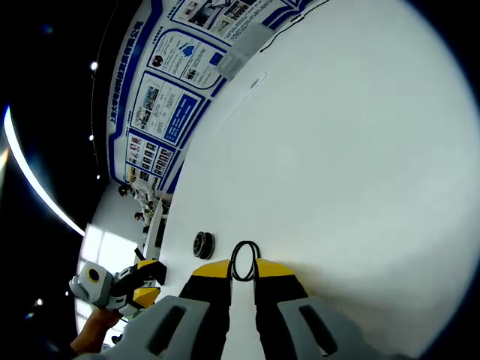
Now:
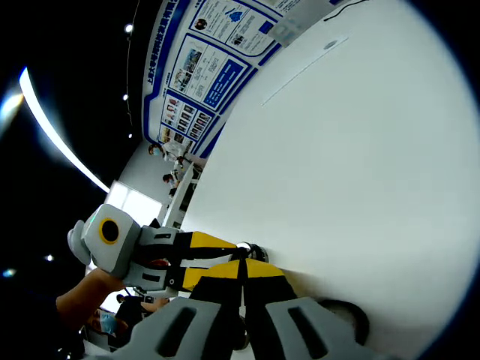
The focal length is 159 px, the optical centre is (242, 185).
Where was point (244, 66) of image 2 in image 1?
[198, 99]
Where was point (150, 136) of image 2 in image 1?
[117, 176]
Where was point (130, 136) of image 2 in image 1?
[98, 177]
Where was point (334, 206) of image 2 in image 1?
[237, 198]
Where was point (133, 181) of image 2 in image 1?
[106, 222]
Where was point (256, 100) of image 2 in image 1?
[206, 137]
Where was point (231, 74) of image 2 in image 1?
[187, 108]
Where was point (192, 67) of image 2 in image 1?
[151, 104]
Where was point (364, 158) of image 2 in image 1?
[250, 170]
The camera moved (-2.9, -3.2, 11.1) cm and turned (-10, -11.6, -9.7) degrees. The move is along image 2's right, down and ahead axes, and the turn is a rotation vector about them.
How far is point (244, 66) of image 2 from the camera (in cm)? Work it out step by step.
In image 1: (198, 99)
Lens distortion: too large to triangulate
Estimated depth ≈ 168.6 cm
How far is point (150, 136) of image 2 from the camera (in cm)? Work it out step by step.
In image 1: (117, 176)
Lens distortion: too large to triangulate
Estimated depth ≈ 355.0 cm
